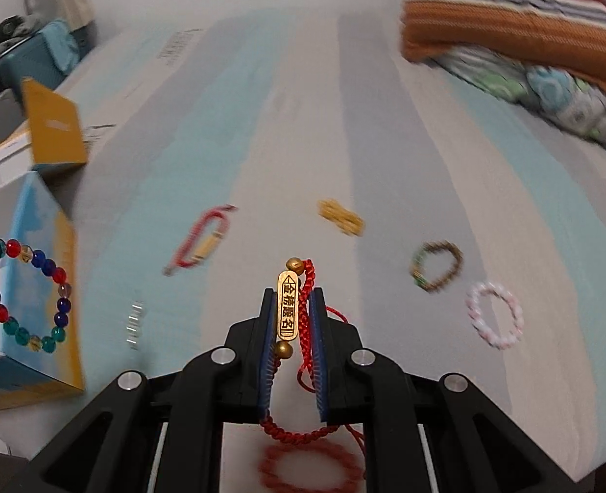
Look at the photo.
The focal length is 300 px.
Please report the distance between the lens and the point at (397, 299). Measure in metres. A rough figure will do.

0.28 metres

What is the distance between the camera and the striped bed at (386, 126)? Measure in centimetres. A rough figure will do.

47 centimetres

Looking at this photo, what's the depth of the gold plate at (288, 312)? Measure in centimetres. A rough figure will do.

12 centimetres

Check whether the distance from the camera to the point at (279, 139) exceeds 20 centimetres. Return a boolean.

true

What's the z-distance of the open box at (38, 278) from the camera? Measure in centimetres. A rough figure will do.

21 centimetres

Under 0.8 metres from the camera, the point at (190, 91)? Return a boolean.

true

